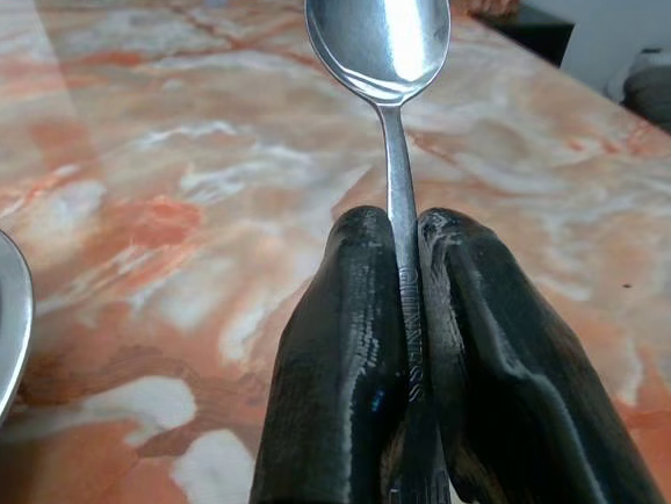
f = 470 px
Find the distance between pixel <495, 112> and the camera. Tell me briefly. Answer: I'd say 37.0 cm.
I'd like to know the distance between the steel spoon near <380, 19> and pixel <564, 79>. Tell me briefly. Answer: Looks like 38.7 cm.
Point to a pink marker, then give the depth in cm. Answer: I'd need a view that shows the pink marker, and this one doesn't.
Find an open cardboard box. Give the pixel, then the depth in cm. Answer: The camera can't see the open cardboard box from here.
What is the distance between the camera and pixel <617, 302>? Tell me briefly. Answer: Pixel <617, 302> sits about 20.8 cm away.
